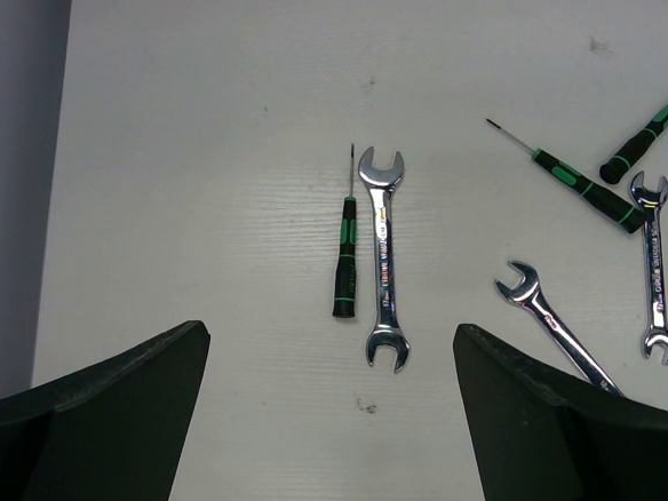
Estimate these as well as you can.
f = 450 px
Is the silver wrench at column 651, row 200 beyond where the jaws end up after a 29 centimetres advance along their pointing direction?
Nope.

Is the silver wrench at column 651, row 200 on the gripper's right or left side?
right

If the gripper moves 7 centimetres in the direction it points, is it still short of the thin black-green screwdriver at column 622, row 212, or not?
Yep.

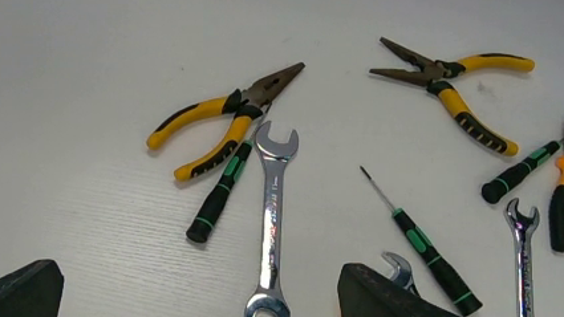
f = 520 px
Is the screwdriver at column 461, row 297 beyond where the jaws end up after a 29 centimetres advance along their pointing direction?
Nope.

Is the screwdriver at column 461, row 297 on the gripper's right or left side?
right

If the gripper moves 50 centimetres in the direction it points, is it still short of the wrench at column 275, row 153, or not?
Nope.

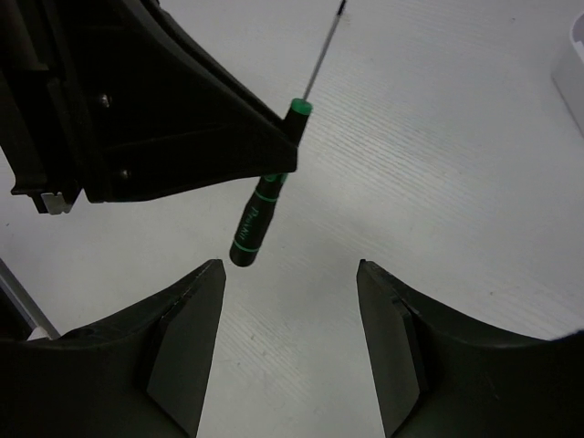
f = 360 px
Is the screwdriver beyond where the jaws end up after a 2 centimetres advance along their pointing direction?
Yep.

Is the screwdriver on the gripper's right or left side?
left

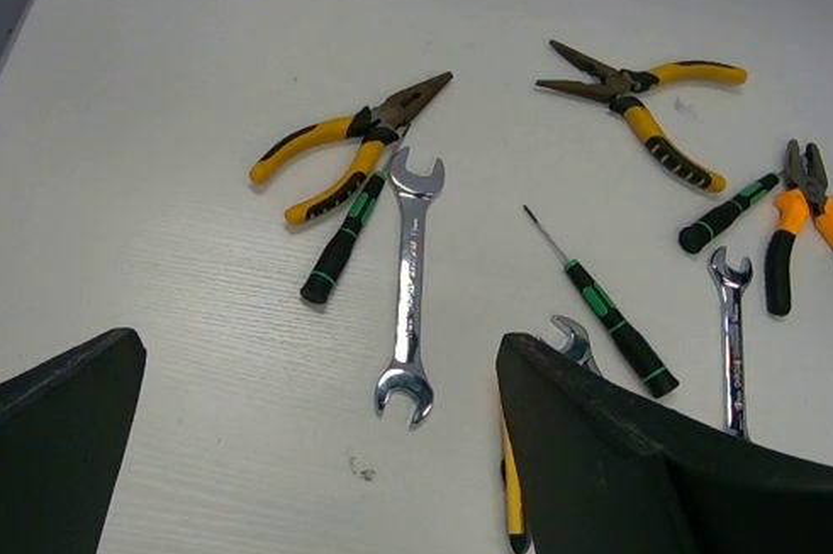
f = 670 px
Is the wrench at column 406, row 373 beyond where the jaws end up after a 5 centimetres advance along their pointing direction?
Yep.

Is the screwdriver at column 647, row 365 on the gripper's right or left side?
right

